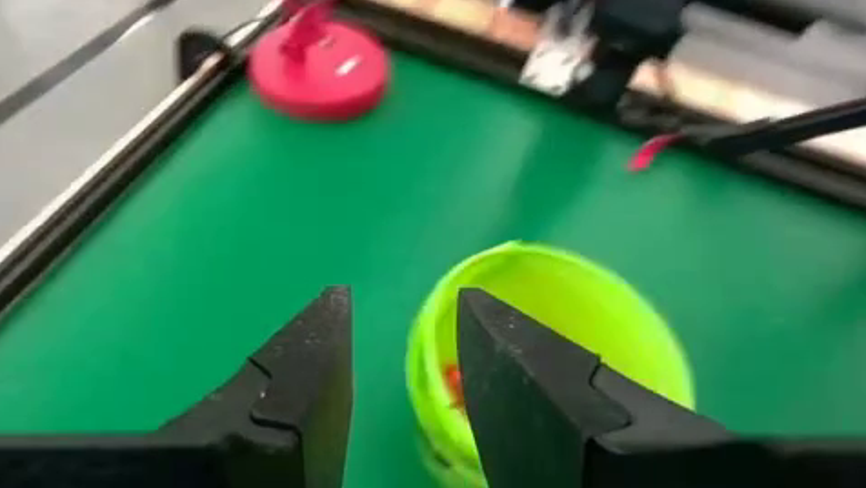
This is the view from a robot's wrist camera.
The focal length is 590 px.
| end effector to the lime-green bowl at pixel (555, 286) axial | 24 centimetres |
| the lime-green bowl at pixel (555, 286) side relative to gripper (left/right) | right |
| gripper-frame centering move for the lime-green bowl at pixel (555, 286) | right by 12 centimetres; down by 12 centimetres |
